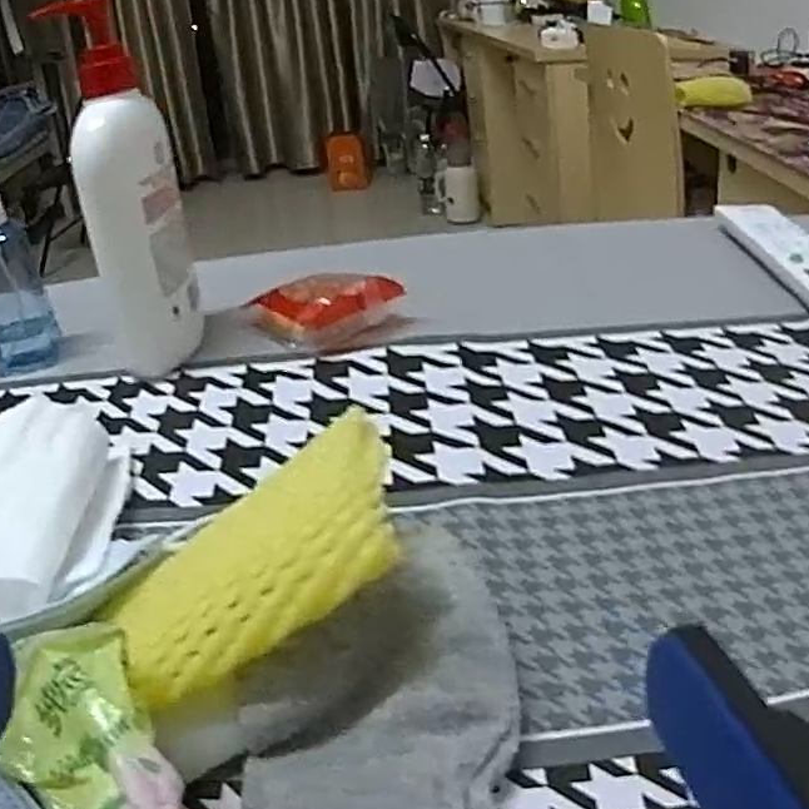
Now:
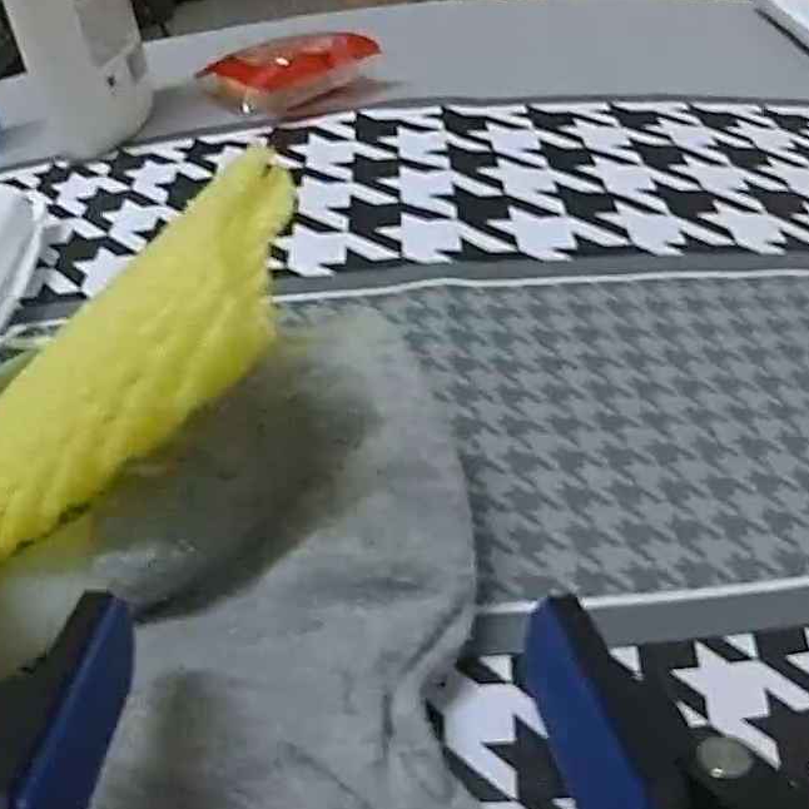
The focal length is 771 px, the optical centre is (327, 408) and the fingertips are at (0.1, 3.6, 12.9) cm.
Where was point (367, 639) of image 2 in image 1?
[447, 756]
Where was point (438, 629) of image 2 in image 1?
[497, 745]
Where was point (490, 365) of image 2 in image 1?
[513, 564]
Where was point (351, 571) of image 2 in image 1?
[434, 708]
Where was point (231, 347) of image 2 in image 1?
[378, 557]
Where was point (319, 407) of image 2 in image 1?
[409, 597]
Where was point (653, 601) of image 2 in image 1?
[642, 726]
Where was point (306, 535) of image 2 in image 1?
[397, 687]
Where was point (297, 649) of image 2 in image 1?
[395, 765]
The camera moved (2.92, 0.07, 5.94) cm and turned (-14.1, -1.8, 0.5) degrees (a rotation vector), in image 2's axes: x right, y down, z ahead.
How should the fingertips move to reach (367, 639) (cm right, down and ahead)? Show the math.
In image 1: (447, 756)
Lens distortion: too large to triangulate
Estimated depth ≈ 13.2 cm
Right of the camera = (x - centre x) × depth / focal length = (367 - 327) × 13.2 / 771 = 0.7 cm
Down from the camera = (y - centre y) × depth / focal length = (639 - 408) × 13.2 / 771 = 4.0 cm
From the fingertips = (right, down, depth) - fingertips = (0.7, 4.0, 13.2) - (0.1, 3.6, 12.9) = (0.6, 0.4, 0.3) cm
Between the fingers? yes
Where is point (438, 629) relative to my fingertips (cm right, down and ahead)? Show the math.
In image 1: (497, 745)
Lens distortion: too large to triangulate
Estimated depth ≈ 13.1 cm
Right of the camera ≈ 2.0 cm
Down from the camera ≈ 3.9 cm
From the fingertips = (right, down, depth) - fingertips = (2.0, 3.9, 13.1) - (0.1, 3.6, 12.9) = (1.9, 0.3, 0.2) cm
Between the fingers? yes
